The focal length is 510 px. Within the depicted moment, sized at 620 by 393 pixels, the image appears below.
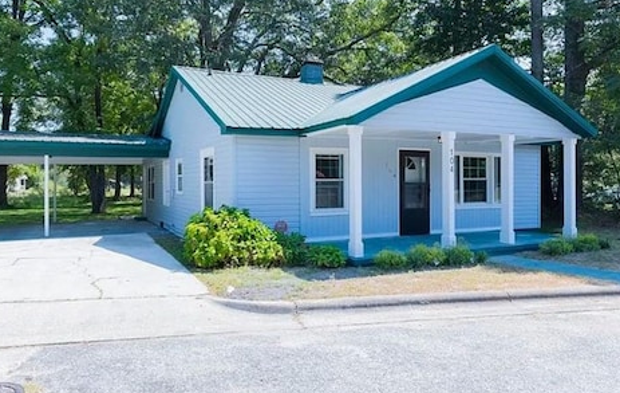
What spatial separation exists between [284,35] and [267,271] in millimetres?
16966

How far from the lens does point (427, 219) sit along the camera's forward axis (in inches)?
510

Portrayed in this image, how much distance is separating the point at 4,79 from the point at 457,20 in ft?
67.2

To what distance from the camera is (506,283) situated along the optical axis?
7.73 m

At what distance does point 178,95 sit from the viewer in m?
14.7

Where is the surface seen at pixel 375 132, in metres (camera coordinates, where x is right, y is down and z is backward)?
(1.47, -1.46, -11.52)

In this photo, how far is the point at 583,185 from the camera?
65.1 ft

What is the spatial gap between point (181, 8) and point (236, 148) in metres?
13.0

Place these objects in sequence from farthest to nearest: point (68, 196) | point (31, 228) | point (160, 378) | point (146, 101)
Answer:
point (68, 196), point (146, 101), point (31, 228), point (160, 378)

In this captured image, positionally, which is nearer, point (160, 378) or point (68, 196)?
point (160, 378)

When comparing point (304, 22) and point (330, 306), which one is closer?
point (330, 306)

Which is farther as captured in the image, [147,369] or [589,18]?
[589,18]

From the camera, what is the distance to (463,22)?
2094 centimetres

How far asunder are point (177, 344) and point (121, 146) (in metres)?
10.7

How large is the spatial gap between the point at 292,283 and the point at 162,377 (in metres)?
3.38

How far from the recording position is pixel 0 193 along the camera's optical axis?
26652 millimetres

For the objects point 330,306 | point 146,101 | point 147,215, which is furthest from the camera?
point 146,101

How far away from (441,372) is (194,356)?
2245mm

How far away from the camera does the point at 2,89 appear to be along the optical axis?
2287 cm

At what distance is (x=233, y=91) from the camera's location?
12.7 meters

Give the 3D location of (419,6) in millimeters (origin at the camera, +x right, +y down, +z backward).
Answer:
(4836, -8409, -22330)

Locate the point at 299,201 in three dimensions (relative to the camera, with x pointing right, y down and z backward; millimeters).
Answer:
(-246, 111, -11210)

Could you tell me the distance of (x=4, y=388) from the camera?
4.06m
